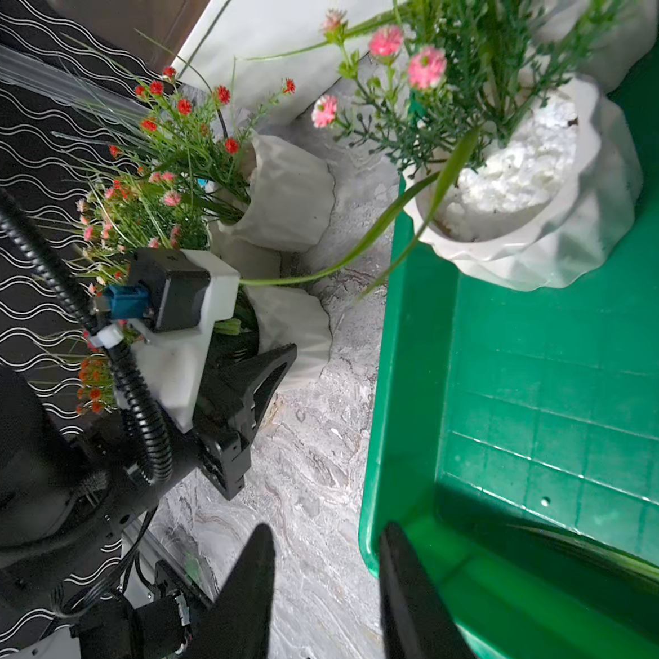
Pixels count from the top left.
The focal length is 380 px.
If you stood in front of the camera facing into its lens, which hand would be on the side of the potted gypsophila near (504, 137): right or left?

left

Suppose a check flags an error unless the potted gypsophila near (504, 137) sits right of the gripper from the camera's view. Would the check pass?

yes

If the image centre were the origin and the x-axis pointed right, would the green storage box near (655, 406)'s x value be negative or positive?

positive

